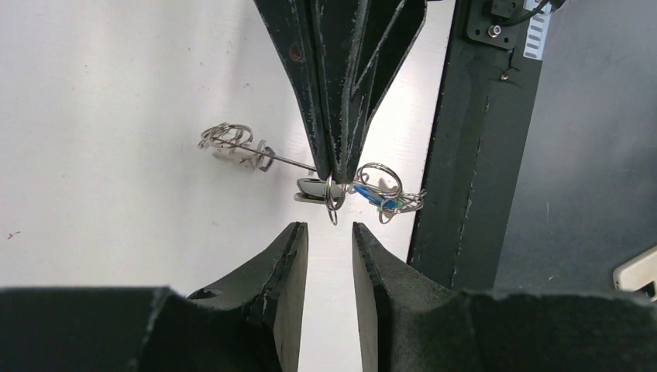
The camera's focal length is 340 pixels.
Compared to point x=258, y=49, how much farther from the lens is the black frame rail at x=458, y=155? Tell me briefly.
6.8 centimetres, approximately.

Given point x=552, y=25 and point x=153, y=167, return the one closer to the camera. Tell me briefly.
Point x=153, y=167, I think.

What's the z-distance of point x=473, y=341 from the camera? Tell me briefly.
It's 3.1 centimetres away.

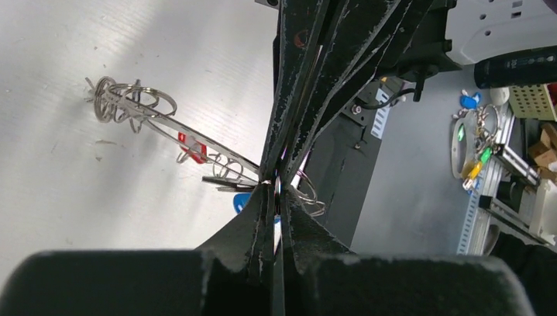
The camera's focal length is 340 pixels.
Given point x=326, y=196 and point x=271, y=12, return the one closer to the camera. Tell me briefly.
Point x=271, y=12, I think.

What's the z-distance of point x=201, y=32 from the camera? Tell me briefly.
It's 35.6 centimetres away.

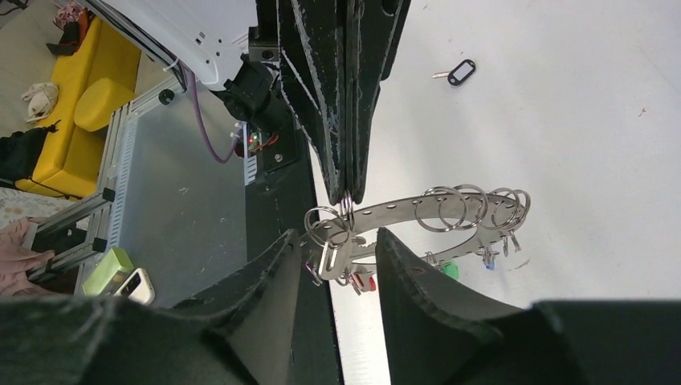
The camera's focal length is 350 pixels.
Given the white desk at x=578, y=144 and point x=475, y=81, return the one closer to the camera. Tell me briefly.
The white desk at x=578, y=144, I think.

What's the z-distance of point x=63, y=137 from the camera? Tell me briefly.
It's 204.3 centimetres away.

